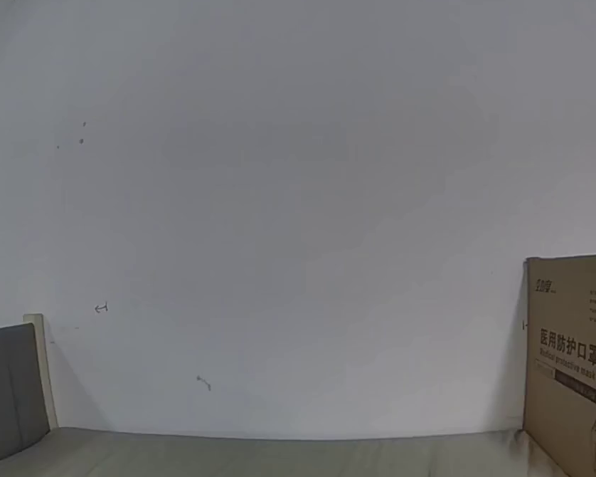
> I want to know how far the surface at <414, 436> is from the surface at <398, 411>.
9.0 cm
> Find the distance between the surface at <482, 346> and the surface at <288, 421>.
58.7 cm
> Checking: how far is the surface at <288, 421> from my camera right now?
104.7 cm
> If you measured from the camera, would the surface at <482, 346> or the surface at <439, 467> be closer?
the surface at <439, 467>
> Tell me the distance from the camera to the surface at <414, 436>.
99.7 cm
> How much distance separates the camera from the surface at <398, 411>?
101.1 cm
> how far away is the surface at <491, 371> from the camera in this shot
99.2 cm
